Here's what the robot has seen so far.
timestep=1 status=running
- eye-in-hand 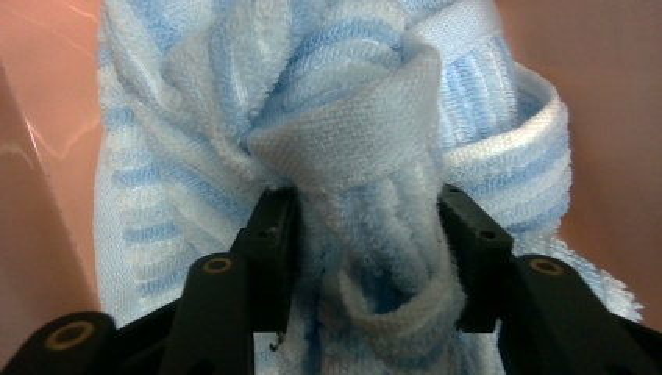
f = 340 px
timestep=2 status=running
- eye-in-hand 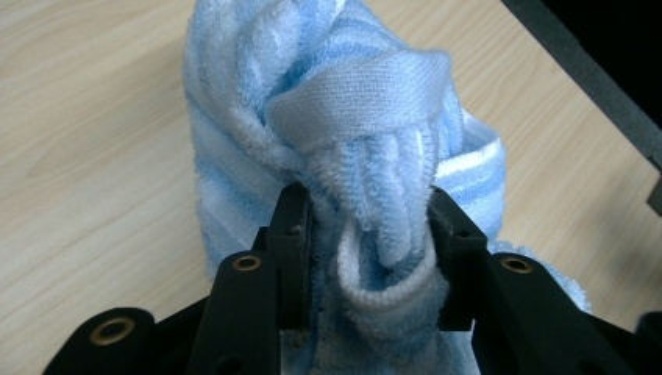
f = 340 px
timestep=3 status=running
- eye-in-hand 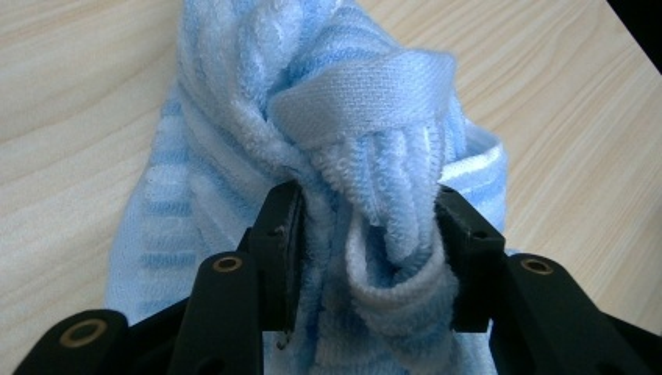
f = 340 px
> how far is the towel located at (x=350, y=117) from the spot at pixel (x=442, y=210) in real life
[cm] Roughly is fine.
3 cm.
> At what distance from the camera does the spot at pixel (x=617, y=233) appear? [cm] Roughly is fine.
22 cm.
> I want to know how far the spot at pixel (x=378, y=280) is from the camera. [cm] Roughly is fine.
8 cm.
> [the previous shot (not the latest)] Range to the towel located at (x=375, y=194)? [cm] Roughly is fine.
8 cm.
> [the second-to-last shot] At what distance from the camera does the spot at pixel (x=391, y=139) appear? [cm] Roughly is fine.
8 cm.
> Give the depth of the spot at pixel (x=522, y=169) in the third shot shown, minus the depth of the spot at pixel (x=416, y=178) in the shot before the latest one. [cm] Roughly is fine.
12 cm.
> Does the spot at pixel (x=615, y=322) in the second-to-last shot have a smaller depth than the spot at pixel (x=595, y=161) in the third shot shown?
No.
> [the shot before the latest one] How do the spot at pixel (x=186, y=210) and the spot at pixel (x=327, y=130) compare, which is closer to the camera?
The spot at pixel (x=327, y=130).
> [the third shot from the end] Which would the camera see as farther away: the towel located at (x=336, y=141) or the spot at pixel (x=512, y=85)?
The spot at pixel (x=512, y=85).
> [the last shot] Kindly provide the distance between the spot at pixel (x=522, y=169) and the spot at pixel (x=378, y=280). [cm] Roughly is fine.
16 cm.
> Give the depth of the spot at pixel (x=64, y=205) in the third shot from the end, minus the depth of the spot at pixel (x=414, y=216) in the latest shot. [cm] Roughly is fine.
5 cm.
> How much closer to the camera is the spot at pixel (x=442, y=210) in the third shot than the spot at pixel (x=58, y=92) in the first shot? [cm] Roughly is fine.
4 cm.
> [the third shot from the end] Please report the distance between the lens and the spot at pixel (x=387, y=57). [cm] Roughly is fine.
9 cm.
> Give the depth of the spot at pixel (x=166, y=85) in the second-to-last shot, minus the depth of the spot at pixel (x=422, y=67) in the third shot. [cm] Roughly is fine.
16 cm.
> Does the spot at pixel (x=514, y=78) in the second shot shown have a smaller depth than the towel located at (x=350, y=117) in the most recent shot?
No.
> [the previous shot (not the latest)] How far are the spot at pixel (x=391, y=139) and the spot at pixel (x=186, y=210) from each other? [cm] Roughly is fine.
18 cm.
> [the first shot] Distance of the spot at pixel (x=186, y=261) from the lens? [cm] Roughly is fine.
11 cm.
